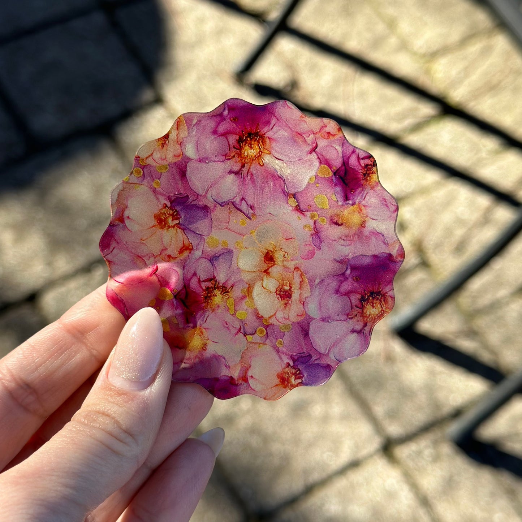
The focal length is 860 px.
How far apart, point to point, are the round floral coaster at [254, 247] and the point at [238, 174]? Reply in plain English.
A string stretched from the round floral coaster at [254, 247] to the point at [238, 174] would measure 2.0 cm.
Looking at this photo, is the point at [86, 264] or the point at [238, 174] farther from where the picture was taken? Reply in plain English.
Between the point at [86, 264] and the point at [238, 174], the object deeper in the scene is the point at [86, 264].
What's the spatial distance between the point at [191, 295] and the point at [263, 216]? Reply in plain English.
Measured in 3D, the distance from the point at [191, 295] to the point at [263, 216] is 2.8 cm.
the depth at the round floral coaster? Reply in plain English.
Seen from the camera, the round floral coaster lies at a depth of 23.0 cm.
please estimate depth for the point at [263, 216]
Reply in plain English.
The point at [263, 216] appears at a camera distance of 22.8 cm.
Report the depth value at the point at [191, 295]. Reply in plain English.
From where the picture was taken, the point at [191, 295] is about 22.9 cm away.
